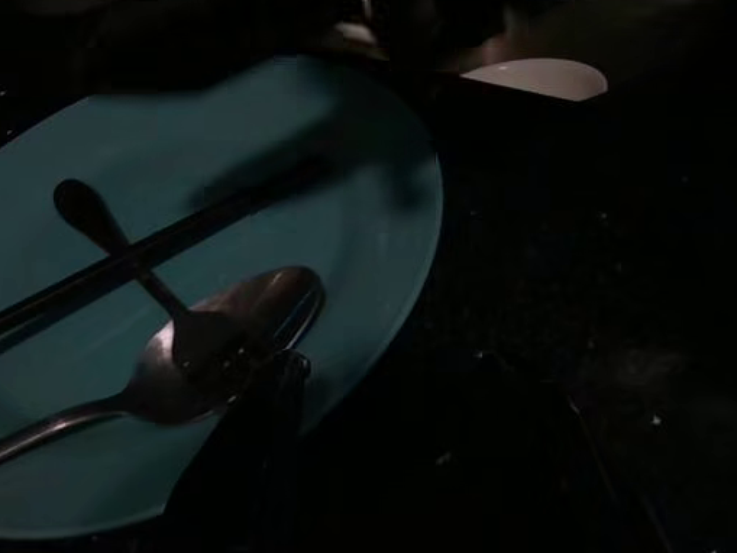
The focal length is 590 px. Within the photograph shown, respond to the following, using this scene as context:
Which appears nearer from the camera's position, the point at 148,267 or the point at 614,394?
the point at 614,394

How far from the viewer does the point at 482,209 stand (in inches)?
7.58

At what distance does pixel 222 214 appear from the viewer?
206 mm

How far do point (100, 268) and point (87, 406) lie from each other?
5.5 cm

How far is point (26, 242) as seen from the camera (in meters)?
0.222

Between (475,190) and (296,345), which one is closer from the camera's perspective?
(296,345)

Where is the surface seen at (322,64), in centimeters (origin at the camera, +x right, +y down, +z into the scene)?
(-1.8, -8.2, 22.9)

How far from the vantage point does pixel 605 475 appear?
0.243 feet

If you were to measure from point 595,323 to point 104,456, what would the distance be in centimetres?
13.3

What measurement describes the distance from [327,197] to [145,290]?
69 mm

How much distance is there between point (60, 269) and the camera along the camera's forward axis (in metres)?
0.211

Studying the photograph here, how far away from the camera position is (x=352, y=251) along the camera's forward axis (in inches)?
7.08

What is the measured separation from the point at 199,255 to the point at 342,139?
0.065m

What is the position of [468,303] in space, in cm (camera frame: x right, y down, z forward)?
(2.9, 0.8, 16.8)

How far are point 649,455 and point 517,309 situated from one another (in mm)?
50

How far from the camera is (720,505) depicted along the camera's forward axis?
12.2 centimetres

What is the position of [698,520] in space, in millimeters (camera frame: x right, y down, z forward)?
(69, 51, 121)

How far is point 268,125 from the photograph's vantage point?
0.228 metres

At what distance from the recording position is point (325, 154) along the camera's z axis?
212 mm

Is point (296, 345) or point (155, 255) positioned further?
point (155, 255)

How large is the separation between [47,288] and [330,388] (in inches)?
4.69
